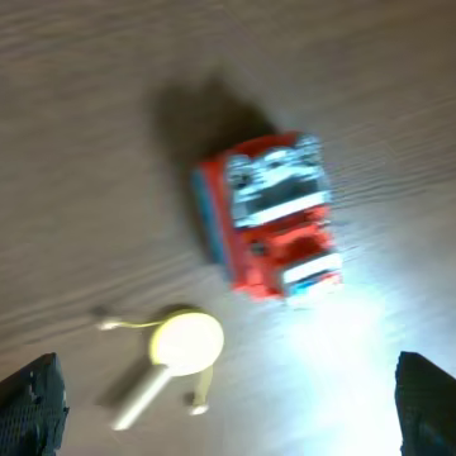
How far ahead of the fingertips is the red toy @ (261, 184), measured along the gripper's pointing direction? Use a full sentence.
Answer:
The red toy @ (261, 184) lies ahead of the gripper tips, along the gripper axis, by 0.142 metres.
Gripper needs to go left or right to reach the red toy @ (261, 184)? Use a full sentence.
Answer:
Compared with the jaws, the red toy @ (261, 184) is off to the right.
